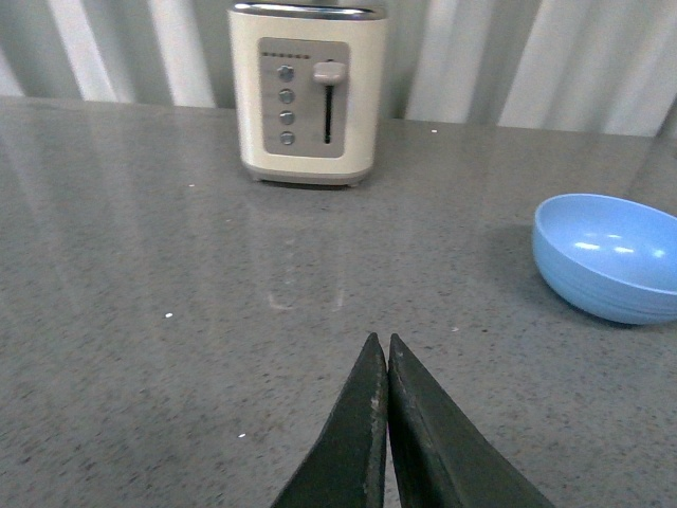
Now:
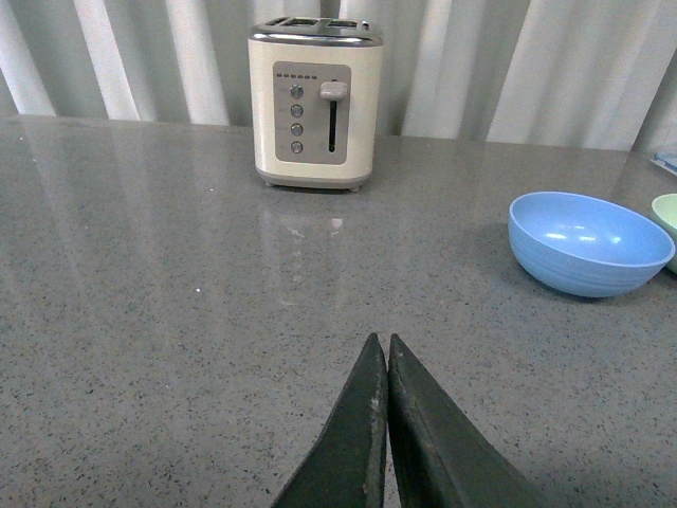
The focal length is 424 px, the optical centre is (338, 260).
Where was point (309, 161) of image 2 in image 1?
[301, 154]
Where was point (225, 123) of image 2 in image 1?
[211, 105]
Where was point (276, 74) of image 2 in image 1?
[262, 53]
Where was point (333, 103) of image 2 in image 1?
[329, 87]
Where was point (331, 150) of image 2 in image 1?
[327, 142]
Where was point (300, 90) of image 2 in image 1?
[291, 72]
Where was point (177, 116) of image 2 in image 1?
[157, 97]
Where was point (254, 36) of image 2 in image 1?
[235, 6]
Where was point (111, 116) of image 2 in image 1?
[85, 98]
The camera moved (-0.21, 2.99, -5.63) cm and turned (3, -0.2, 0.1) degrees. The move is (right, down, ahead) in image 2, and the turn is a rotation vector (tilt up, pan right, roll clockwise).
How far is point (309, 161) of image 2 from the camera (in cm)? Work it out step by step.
Match in image 1: (301, 154)
Lens distortion: small
With the camera's turn undone = (301, 154) rotated by (-3, 0.2, -0.1) degrees = (303, 177)
Parallax in y = 177 - 161 = 16 px
Pixels from centre = 177 - 260 = -83 px
Depth = (focal length × move down - pixels from centre × move ahead) / parallax = (424 × 2.99 - (-83) × (-5.63)) / 16 = (1267.76 - 467.29) / 16 = 800.47 / 16 = 50.0 cm
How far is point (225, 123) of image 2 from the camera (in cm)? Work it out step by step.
Match in image 1: (211, 105)
Lens distortion: small
With the camera's turn undone = (211, 105) rotated by (-3, 0.2, -0.1) degrees = (215, 130)
Parallax in x = 215 - 225 = -10 px
Pixels from centre = 215 - 338 = -123 px
Depth = (focal length × move right - pixels from centre × move ahead) / parallax = (424 × (-0.21) - (-123) × (-5.63)) / (-10) = (-89.04 - 692.49) / (-10) = -781.53 / (-10) = 78.2 cm
